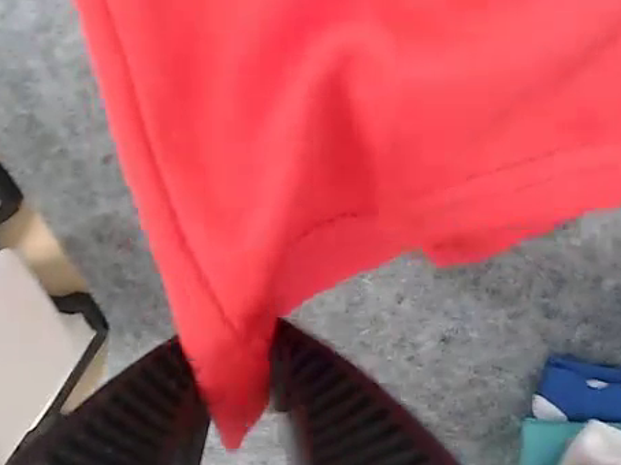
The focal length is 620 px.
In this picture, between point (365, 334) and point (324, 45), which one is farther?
point (365, 334)

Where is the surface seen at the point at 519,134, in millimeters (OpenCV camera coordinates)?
(50, -23, 151)

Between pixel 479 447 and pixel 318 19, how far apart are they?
156 mm

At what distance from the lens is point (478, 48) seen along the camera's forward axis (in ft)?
0.457

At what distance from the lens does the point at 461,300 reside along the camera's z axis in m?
0.188

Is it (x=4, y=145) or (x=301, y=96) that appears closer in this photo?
(x=301, y=96)

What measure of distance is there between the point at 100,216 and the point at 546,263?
13.4 centimetres

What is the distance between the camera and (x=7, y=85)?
17.5 cm

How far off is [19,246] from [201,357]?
116 millimetres

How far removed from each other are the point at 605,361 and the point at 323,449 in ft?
0.430

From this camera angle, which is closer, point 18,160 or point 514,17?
point 514,17

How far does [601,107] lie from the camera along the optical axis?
14.7 cm

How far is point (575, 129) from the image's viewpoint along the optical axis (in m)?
0.150

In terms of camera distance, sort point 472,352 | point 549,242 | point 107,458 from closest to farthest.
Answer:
point 107,458 → point 549,242 → point 472,352

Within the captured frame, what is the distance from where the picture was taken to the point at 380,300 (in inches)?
7.58

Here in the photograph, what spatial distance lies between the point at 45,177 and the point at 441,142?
0.120 metres

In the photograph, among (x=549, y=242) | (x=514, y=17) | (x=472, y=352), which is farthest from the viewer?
(x=472, y=352)

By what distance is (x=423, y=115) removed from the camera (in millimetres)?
146

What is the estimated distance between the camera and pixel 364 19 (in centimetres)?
13.9

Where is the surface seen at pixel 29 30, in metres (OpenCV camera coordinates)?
(-0.077, -0.055, 0.166)

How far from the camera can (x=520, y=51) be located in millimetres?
139

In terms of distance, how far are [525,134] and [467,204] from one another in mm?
22

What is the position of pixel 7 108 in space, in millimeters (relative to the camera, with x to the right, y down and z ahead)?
(-89, -37, 179)
